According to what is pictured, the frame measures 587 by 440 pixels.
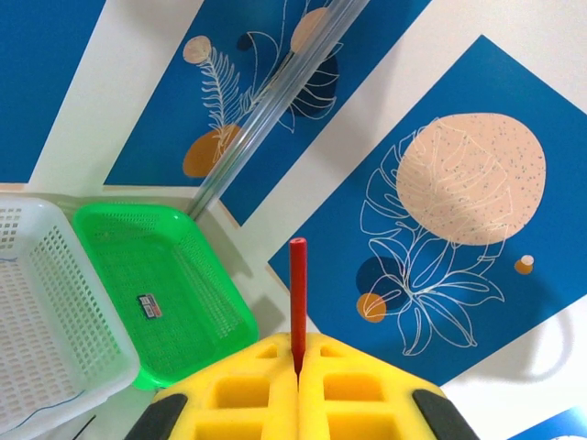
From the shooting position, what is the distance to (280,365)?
0.07 m

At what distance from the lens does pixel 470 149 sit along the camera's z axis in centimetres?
62.6

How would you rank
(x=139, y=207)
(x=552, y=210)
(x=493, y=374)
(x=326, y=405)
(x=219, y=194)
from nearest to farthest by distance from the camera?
(x=326, y=405) → (x=552, y=210) → (x=493, y=374) → (x=139, y=207) → (x=219, y=194)

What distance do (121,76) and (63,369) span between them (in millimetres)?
443

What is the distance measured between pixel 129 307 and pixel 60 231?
0.19 meters

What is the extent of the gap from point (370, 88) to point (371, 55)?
0.06 metres

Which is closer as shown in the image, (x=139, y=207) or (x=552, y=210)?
(x=552, y=210)

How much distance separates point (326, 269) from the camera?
0.78 meters

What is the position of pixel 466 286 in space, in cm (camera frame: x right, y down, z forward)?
(30.8, 12.0, 64.2)

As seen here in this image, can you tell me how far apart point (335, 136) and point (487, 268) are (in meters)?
0.38

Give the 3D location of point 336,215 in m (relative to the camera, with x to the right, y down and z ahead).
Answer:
(0.088, -0.008, 0.759)

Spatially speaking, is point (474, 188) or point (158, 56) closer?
point (158, 56)

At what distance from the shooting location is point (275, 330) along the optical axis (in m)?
0.85

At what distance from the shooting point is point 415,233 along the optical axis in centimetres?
68.1

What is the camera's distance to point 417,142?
0.67m

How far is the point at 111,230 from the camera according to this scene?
72.5 cm

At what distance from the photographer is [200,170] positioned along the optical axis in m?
0.84
